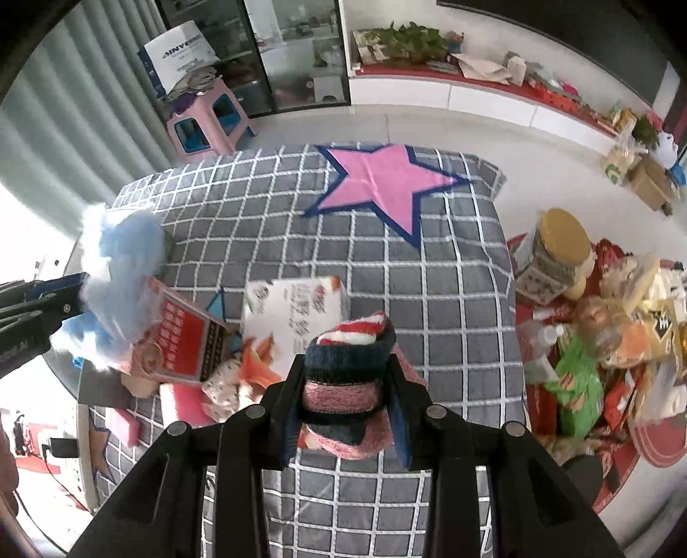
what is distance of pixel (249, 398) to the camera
20.1 centimetres.
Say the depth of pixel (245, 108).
123.0 centimetres.
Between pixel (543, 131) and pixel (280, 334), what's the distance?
190.5 centimetres.
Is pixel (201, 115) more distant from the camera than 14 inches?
Yes.
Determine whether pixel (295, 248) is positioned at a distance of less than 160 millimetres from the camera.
No.
